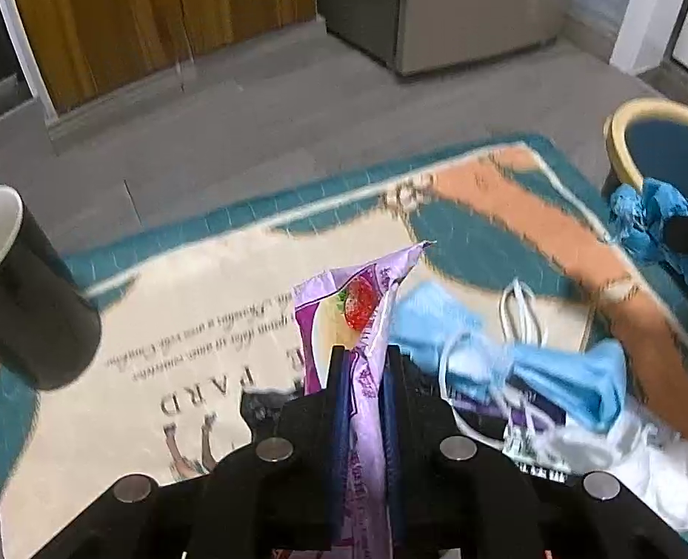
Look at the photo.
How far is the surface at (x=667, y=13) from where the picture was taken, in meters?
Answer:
About 0.858 m.
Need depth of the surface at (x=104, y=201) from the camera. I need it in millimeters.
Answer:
About 684 mm.
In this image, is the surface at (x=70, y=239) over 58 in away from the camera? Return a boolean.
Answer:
False
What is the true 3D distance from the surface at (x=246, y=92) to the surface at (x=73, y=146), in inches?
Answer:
About 14.8 in.
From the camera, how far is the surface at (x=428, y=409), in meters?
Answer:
About 0.093 m.
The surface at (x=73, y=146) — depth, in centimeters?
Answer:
About 77.3 cm.
